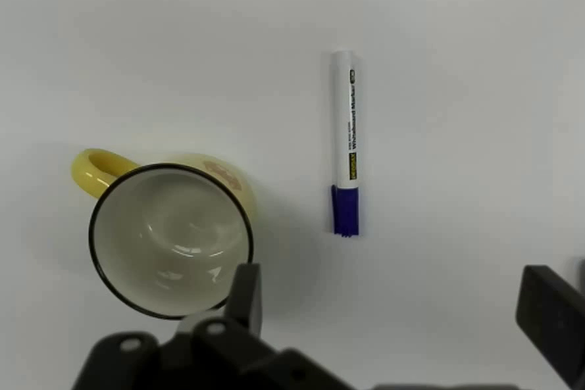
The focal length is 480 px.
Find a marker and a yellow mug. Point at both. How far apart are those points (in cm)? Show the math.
Marker: pixel (345, 188), depth ≈ 34.9 cm
Yellow mug: pixel (176, 206), depth ≈ 35.5 cm
Gap across the image ≈ 12.5 cm
Depth gap = 35.5 - 34.9 = 0.6 cm
Total distance = √(gap across the image² + depth gap²) = √(12.5² + 0.6²) = 12.5 cm
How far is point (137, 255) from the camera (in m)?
0.326
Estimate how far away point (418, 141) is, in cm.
35.4
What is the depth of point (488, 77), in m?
0.342
